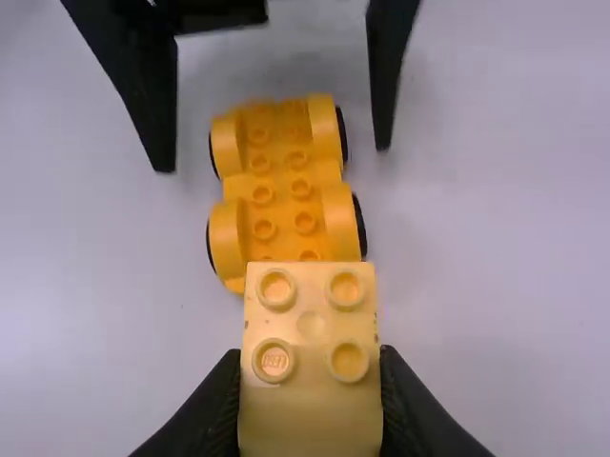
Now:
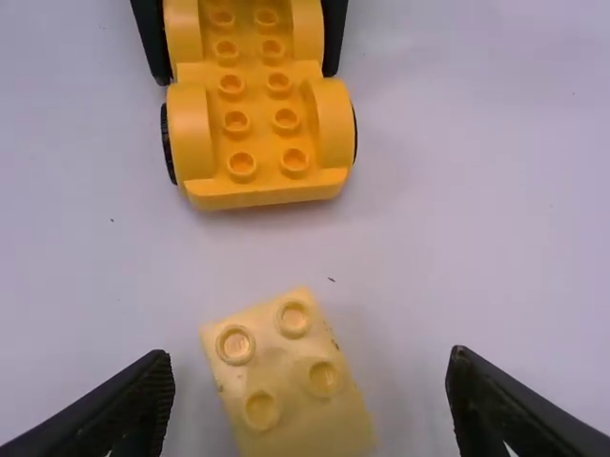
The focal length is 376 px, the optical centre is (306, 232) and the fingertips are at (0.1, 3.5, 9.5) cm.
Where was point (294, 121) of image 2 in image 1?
[310, 223]
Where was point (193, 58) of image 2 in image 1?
[236, 172]
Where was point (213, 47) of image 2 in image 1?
[249, 162]
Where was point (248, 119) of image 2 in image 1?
[272, 225]
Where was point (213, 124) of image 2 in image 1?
[246, 230]
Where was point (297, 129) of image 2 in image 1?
[313, 229]
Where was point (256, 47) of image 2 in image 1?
[286, 155]
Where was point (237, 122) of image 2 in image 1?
[266, 228]
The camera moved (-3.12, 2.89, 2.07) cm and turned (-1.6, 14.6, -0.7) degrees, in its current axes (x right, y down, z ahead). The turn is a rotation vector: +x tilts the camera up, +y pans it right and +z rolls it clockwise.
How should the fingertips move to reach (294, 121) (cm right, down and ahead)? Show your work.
Match in image 1: (310, 223)
Lens distortion: small
With the camera's turn undone = (310, 223) rotated by (1.6, -14.6, 0.7) degrees = (212, 211)
Disparity in y = 211 - 121 = 90 px
Pixels from centre = 211 - 232 = -21 px
Depth = (focal length * move down - pixels from centre * move ahead) / disparity = (376 * 2.89 - (-21) * 2.07) / 90 = (1086.64 - (-43.47)) / 90 = 1130.11 / 90 = 12.6 cm
Right of the camera = (x - centre x) * depth / focal length = (294 - 306) * 12.6 / 376 = -0.4 cm
Down from the camera = (y - centre y) * depth / focal length = (121 - 232) * 12.6 / 376 = -3.7 cm
Offset = (right, down, depth) - fingertips = (-0.4, -3.7, 12.6) - (0.1, 3.5, 9.5) = (-0.5, -7.2, 3.1) cm
Would closing now pinch that exact spot? no
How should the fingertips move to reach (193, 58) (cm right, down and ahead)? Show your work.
Match in image 1: (236, 172)
Lens distortion: small
With the camera's turn undone = (236, 172) rotated by (1.6, -14.6, 0.7) degrees = (130, 154)
Disparity in y = 154 - 58 = 96 px
Pixels from centre = 154 - 232 = -78 px
Depth = (focal length * move down - pixels from centre * move ahead) / disparity = (376 * 2.89 - (-78) * 2.07) / 96 = (1086.64 - (-161.46)) / 96 = 1248.1 / 96 = 13.0 cm
Right of the camera = (x - centre x) * depth / focal length = (193 - 306) * 13.0 / 376 = -3.9 cm
Down from the camera = (y - centre y) * depth / focal length = (58 - 232) * 13.0 / 376 = -6.0 cm
Offset = (right, down, depth) - fingertips = (-3.9, -6.0, 13.0) - (0.1, 3.5, 9.5) = (-4.0, -9.5, 3.5) cm
Would closing now pinch that exact spot? no
